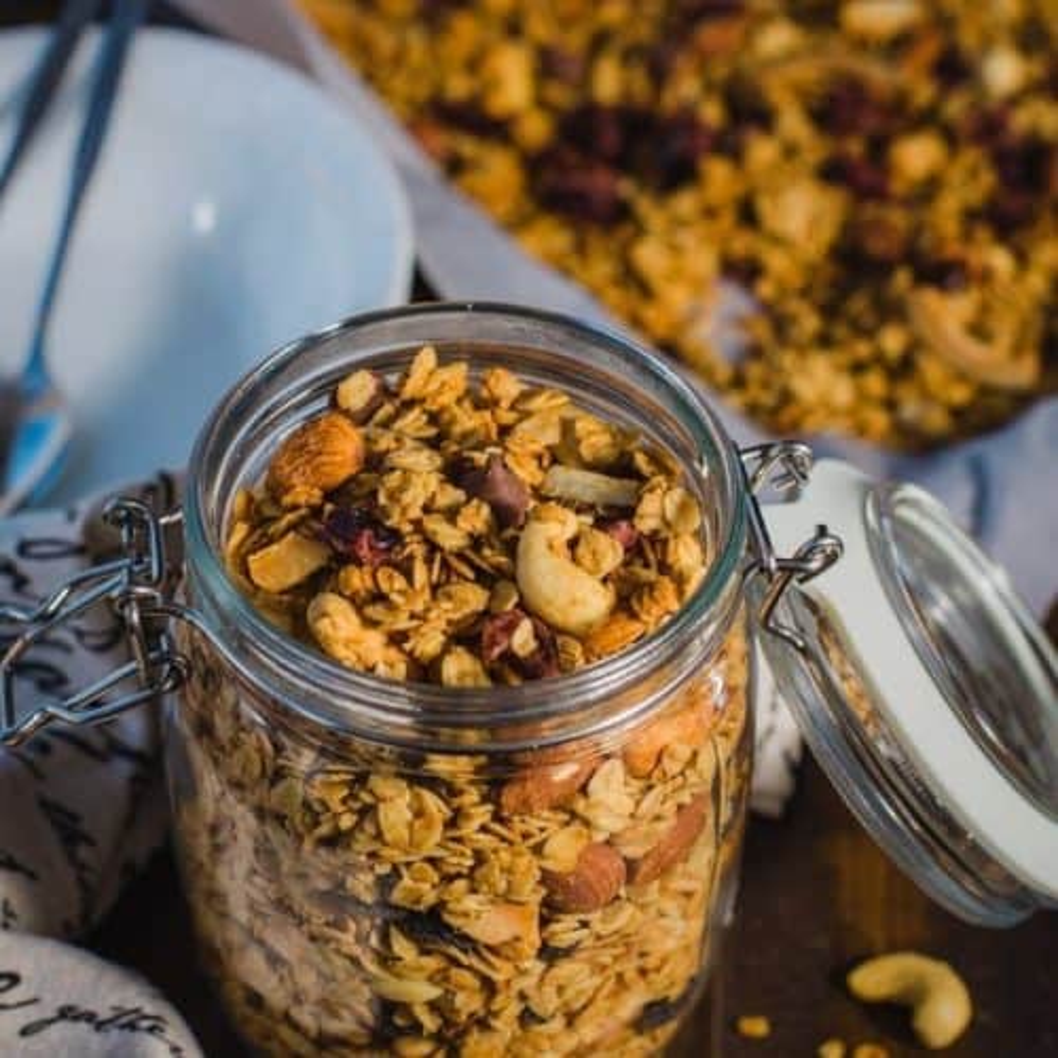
Prompt: What gripper opening do I need for the jar rim @ (430, 695)? A rough figure will do.
Response: 10 centimetres

Prompt: I'd like the distance from the camera to the metal wire bail clasp @ (809, 555). A rough figure will do.
Response: 55 centimetres

Prompt: Do you know how wide the raisin @ (358, 536) is? A rough figure will do.
Response: 1 centimetre

